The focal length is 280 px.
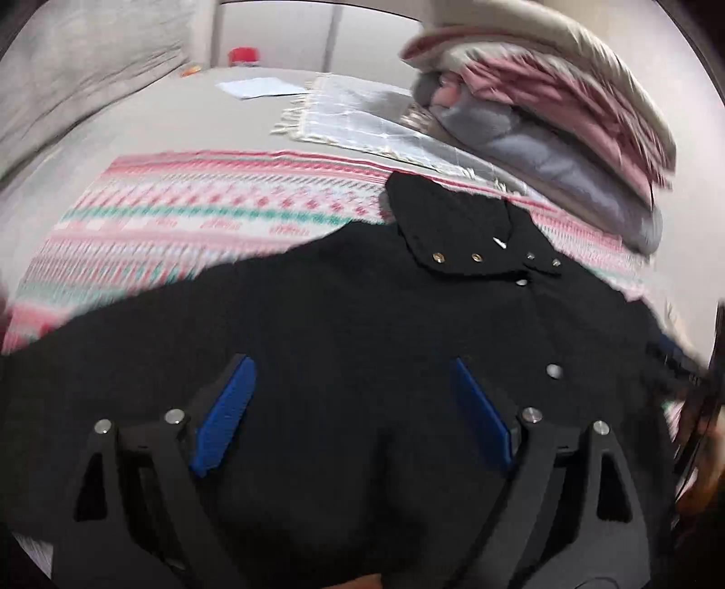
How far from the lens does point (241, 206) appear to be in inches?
11.50

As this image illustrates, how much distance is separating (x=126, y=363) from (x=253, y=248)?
16.4 cm

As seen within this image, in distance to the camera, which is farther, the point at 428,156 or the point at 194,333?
the point at 428,156

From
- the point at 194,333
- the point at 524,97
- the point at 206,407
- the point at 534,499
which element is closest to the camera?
the point at 534,499

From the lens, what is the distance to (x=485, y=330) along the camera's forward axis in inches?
8.18

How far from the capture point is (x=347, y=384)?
0.532ft

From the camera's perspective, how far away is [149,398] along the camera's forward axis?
0.402ft

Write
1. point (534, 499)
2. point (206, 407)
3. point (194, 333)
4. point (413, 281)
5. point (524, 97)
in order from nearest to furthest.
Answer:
point (534, 499)
point (206, 407)
point (194, 333)
point (413, 281)
point (524, 97)

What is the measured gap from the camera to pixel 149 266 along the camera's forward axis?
22.1cm

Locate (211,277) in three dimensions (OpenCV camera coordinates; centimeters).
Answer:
(-11.5, -1.6, 20.2)

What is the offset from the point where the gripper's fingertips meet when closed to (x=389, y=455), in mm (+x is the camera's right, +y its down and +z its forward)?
(19, 52, 7)

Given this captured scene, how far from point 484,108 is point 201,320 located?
0.54 m

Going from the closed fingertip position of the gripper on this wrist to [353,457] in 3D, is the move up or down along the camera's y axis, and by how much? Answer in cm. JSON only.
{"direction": "down", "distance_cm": 5.1}

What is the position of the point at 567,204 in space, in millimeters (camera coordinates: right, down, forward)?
(479, -212, 469)

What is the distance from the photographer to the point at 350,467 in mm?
129

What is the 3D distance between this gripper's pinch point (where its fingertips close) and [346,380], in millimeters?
37

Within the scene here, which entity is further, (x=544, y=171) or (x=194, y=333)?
(x=544, y=171)

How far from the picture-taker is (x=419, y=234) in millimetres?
257

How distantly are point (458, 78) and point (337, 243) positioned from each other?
434 millimetres

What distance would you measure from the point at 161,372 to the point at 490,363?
8.95 inches

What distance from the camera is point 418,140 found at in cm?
45.6

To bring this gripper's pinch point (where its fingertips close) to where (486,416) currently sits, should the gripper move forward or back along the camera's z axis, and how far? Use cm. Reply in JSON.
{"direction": "back", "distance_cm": 5.1}

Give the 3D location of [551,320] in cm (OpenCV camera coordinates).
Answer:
(19.3, 2.1, 22.5)

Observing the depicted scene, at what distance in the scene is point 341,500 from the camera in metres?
0.12

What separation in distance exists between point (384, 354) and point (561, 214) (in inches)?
19.01

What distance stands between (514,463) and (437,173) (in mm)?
461

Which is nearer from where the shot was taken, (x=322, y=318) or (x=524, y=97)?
(x=322, y=318)
